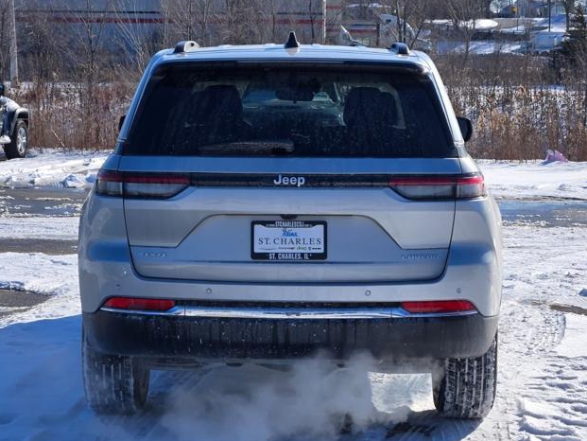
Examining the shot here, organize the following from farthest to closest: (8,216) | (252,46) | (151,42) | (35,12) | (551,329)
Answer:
(35,12), (151,42), (8,216), (551,329), (252,46)

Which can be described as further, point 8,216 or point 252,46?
point 8,216

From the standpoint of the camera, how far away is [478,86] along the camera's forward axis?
67.6ft

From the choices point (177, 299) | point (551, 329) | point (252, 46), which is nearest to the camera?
point (177, 299)

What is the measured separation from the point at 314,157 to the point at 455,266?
2.61 feet

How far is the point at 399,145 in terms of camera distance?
411cm

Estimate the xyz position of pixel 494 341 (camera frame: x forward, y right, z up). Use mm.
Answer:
(4463, 986, -590)

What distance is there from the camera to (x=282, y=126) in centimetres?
419

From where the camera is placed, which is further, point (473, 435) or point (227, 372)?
point (227, 372)

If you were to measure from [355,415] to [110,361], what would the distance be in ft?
4.33

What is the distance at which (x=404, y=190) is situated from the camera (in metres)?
4.01

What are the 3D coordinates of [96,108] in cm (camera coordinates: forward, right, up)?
(2031, -438, 249)

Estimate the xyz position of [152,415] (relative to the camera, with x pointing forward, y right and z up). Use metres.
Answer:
(4.79, -0.74, -1.02)

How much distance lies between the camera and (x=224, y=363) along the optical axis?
14.0 feet

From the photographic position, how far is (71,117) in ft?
66.9

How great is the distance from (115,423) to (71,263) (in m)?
4.26

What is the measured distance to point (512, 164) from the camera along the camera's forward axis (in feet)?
56.6

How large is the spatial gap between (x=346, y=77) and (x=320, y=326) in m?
1.20

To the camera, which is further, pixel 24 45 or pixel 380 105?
pixel 24 45

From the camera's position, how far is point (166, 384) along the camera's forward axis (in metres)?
5.34

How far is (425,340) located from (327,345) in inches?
17.4

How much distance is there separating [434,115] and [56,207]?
9064 mm

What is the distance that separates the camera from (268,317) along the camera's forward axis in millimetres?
4016
